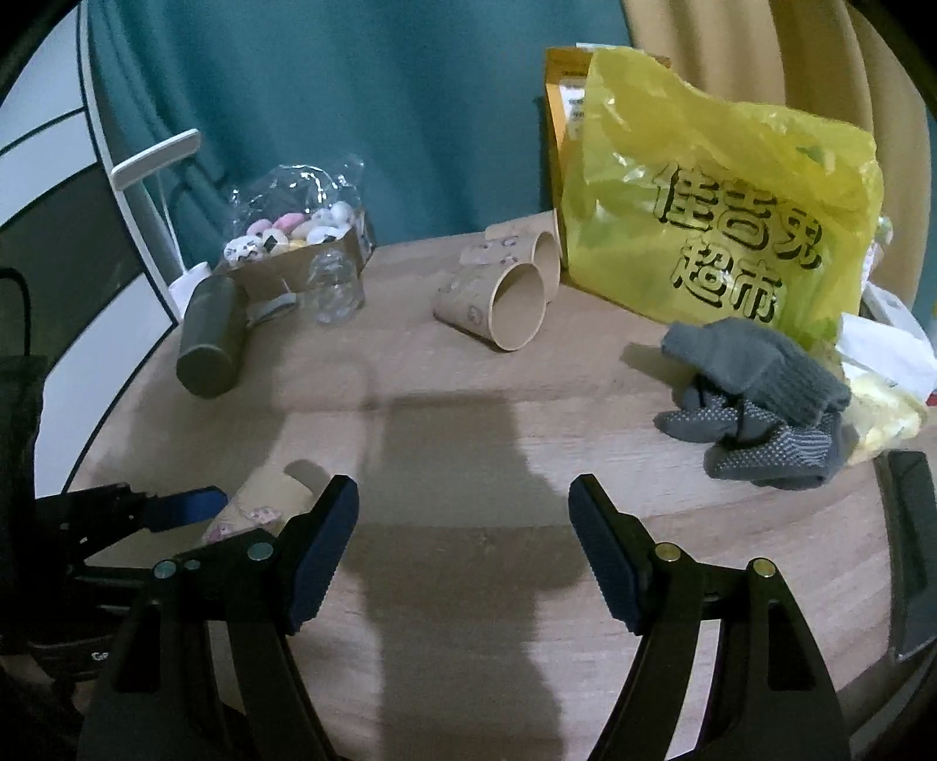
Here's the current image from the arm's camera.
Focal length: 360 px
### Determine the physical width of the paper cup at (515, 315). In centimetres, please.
8.2 cm

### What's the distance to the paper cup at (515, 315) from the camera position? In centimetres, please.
29.4 cm

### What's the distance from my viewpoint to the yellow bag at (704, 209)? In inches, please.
9.0 in

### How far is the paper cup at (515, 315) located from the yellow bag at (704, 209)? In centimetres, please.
19.4 cm

